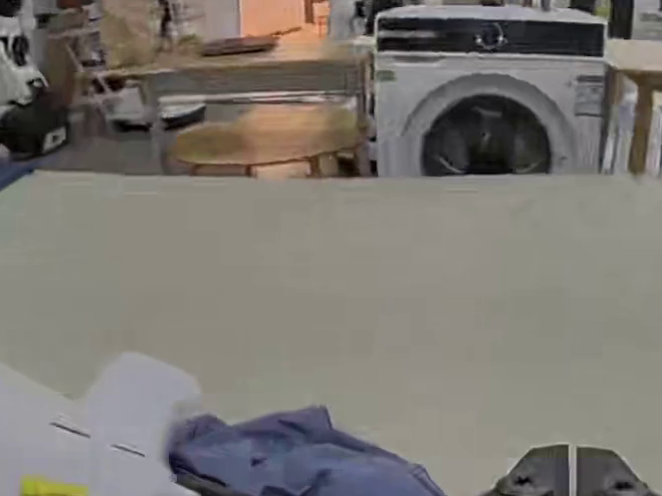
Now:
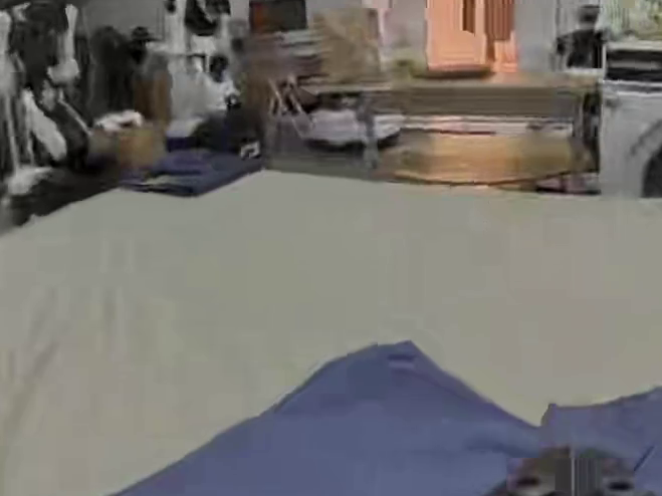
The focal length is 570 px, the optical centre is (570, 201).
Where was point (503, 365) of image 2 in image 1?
[205, 387]
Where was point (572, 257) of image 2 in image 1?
[304, 254]
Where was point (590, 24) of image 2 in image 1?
out of view
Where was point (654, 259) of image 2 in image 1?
[388, 251]
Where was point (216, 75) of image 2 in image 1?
[18, 58]
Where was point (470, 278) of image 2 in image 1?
[197, 286]
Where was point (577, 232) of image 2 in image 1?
[319, 223]
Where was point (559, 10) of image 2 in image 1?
out of view
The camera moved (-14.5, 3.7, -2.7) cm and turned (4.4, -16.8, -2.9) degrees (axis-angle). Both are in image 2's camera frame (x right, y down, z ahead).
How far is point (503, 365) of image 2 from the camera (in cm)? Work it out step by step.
In image 1: (205, 387)
Lens distortion: too large to triangulate
Estimated depth ≈ 54.5 cm
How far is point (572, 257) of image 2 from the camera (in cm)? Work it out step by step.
In image 1: (304, 254)
Lens distortion: too large to triangulate
Estimated depth ≈ 81.4 cm
